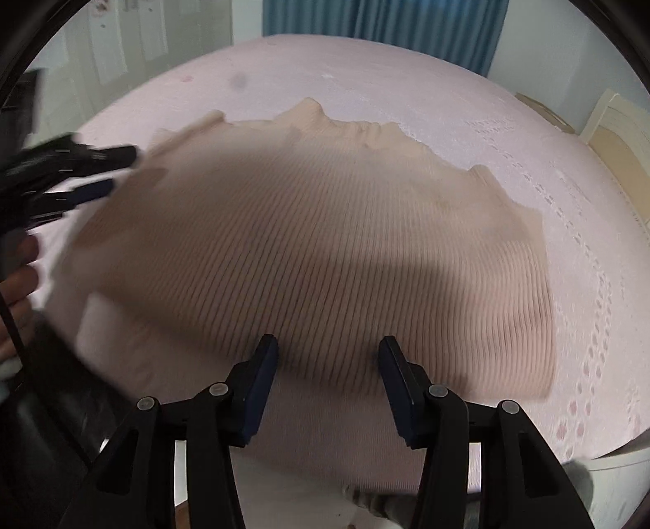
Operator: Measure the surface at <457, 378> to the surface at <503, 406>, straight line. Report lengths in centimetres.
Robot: about 5 centimetres
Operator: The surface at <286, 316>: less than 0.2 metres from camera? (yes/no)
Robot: yes
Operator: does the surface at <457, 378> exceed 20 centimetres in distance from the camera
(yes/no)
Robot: no
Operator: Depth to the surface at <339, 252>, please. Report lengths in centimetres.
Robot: about 14 centimetres
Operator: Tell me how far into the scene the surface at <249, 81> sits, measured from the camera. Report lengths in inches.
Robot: about 16 inches
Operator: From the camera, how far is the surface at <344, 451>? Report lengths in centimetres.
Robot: about 10 centimetres
